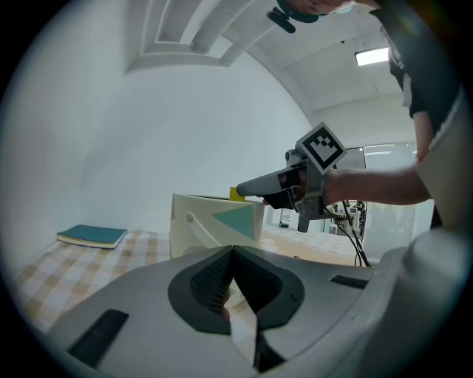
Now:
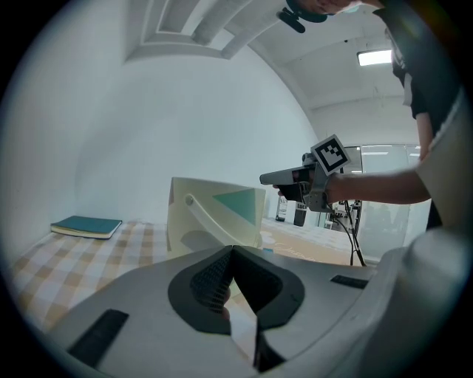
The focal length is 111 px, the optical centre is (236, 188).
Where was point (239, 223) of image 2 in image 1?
[237, 239]
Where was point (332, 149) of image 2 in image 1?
moved
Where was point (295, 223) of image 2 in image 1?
[299, 229]
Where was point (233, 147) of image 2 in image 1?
[235, 155]
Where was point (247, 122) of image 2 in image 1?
[248, 129]
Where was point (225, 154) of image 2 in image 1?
[227, 163]
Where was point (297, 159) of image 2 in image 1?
hidden
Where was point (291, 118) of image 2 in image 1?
[292, 123]
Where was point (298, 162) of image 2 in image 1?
hidden
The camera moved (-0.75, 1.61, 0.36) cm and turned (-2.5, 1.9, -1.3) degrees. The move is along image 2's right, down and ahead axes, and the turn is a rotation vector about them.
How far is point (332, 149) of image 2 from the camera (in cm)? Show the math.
Match in image 1: it moved, so can't triangulate
Depth ~ 17.0 cm
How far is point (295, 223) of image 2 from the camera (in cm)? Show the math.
Match in image 1: (299, 229)
Lens distortion: too large to triangulate
Depth ~ 68.0 cm
